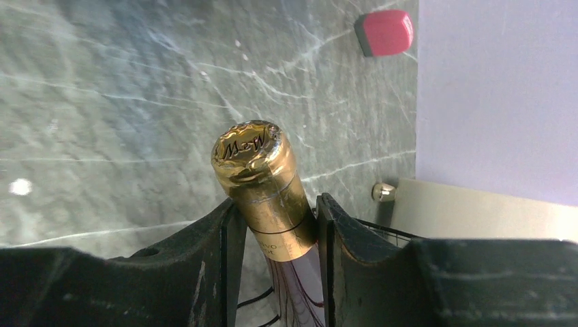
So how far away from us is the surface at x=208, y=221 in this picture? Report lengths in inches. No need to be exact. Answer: 4 inches.
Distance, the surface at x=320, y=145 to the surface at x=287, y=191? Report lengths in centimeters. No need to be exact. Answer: My estimate is 19 centimeters.
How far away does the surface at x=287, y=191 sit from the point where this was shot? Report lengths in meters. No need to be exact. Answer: That's 0.11 meters.
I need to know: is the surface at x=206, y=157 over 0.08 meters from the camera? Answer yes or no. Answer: yes
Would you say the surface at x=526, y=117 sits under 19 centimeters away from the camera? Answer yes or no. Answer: no
